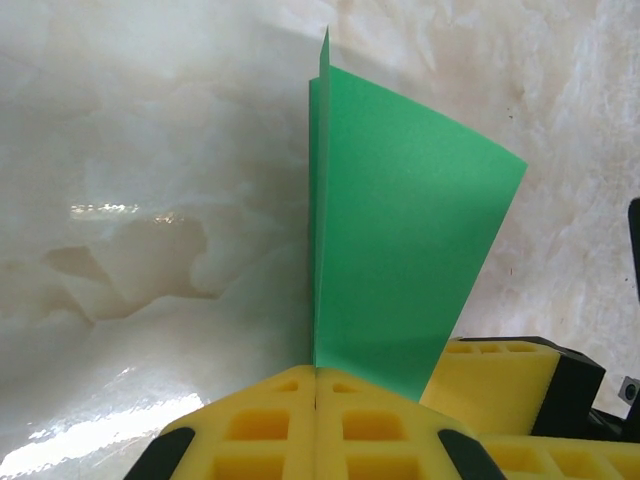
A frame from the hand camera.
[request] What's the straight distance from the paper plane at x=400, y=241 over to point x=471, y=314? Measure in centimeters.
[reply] Straight-line distance, the paper plane at x=400, y=241 to point x=471, y=314: 11.5 cm.
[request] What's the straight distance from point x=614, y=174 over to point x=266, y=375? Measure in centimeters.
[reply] Straight-line distance, point x=614, y=174 to point x=266, y=375: 35.7 cm.
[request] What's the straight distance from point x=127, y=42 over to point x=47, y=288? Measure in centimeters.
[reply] Straight-line distance, point x=127, y=42 to point x=47, y=288: 6.3 cm.
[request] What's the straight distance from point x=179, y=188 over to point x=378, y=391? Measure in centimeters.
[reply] Straight-line distance, point x=179, y=188 to point x=378, y=391: 7.4 cm.
